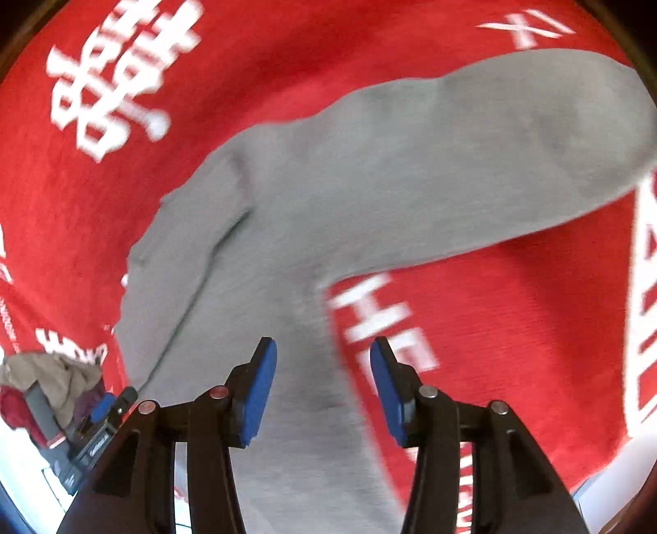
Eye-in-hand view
Input: Given 100 millimetres, is the surface at column 419, row 388 nearer the camera than that? (Y/N)
Output: Y
Input: If I'm looking through this camera, how far away is the surface at column 244, row 283 in mm? A rough figure will do. Digits only.
Output: 194
Input: The surface at column 168, row 306 closer than the surface at column 289, row 207? (Y/N)
Output: N
Input: From this vantage point, how far off is the surface at column 193, row 203 in mm? A rough figure will do. Digits only.
Output: 246
Input: distance camera the surface at column 196, row 314
Answer in mm. A rough figure will do. Digits only.
Output: 225
Input: Report the depth value at the surface at column 405, row 274. Answer in mm. A rough figure will do. Digits only.
Output: 141
Input: How long would a straight line from the surface at column 196, row 314 to the surface at column 289, row 207 be in mm? A rough figure will do. Digits only.
Output: 142
